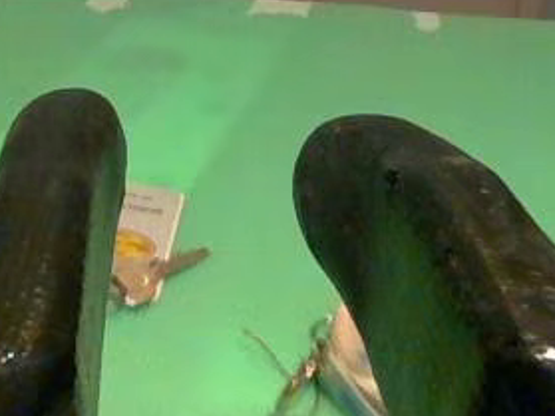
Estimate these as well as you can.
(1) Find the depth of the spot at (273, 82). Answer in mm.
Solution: 580 millimeters.
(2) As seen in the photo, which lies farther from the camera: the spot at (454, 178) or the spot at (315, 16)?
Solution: The spot at (315, 16).
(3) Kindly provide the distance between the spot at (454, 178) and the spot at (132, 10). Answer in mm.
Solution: 631 millimeters.
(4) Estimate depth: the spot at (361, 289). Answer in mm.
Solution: 90 millimeters.
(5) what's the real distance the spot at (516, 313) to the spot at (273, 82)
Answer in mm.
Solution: 523 millimeters.
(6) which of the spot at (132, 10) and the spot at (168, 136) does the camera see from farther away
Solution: The spot at (132, 10).
